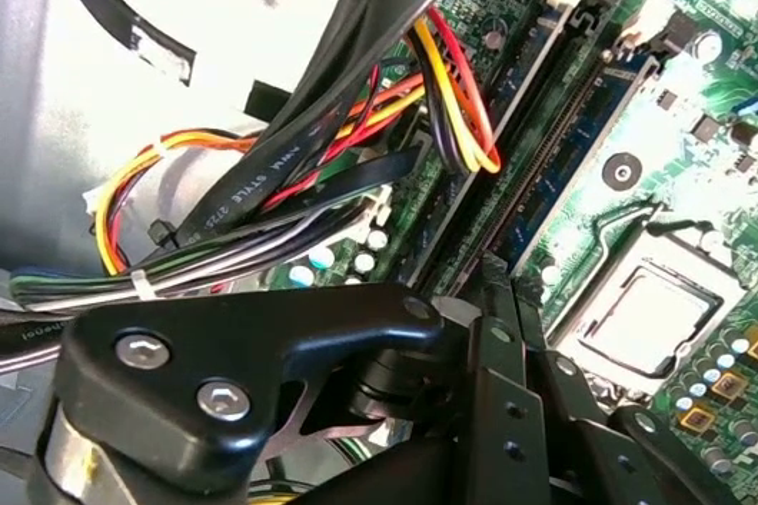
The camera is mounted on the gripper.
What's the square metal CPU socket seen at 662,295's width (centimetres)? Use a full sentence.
Width-wise, the square metal CPU socket seen at 662,295 comes in at 5.5 centimetres.
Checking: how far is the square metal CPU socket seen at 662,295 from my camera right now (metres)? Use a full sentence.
The distance from the camera to the square metal CPU socket seen at 662,295 is 0.188 metres.
